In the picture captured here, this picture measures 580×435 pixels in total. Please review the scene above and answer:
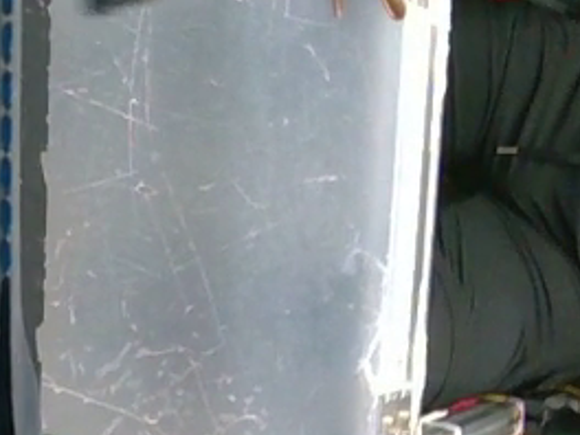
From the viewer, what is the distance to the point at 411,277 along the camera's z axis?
81.0 centimetres

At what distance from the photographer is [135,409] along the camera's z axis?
502 millimetres

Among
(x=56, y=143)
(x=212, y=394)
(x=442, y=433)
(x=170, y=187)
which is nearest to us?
(x=56, y=143)

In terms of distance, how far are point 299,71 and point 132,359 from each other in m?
0.232

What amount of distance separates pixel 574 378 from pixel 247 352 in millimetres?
538

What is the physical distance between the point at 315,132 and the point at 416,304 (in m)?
0.219

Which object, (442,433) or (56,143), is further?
(442,433)

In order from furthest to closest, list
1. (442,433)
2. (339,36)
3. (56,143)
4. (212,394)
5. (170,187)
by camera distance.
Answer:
1. (442,433)
2. (339,36)
3. (212,394)
4. (170,187)
5. (56,143)

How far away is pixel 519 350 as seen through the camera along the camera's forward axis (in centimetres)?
95.7

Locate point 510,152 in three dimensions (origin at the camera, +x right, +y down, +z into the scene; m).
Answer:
(0.207, -0.060, 1.043)

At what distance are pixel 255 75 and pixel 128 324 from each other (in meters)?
0.180

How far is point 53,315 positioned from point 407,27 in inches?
16.73

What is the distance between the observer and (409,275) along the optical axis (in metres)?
0.804

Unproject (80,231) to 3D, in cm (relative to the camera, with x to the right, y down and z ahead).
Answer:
(-10.0, 0.6, 45.7)

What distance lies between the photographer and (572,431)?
3.306 feet

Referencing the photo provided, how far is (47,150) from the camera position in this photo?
0.436 m

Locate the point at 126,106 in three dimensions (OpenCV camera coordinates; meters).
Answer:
(-0.082, -0.056, 0.486)

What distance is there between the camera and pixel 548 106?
3.431 ft

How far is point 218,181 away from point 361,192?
7.29 inches

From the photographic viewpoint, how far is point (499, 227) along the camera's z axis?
38.57 inches

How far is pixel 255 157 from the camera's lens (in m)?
0.597

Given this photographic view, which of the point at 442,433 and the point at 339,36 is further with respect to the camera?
the point at 442,433
